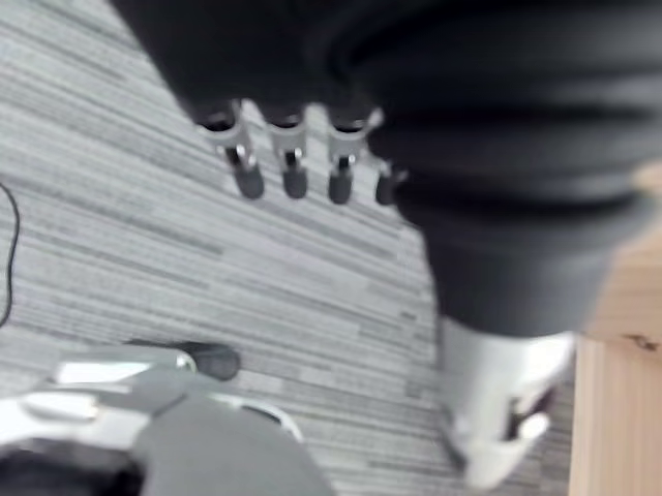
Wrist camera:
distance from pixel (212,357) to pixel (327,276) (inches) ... 10.0
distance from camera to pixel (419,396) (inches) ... 26.9
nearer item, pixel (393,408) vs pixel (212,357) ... pixel (212,357)
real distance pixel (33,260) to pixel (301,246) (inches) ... 16.1
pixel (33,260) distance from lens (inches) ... 18.0
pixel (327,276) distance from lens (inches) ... 25.0
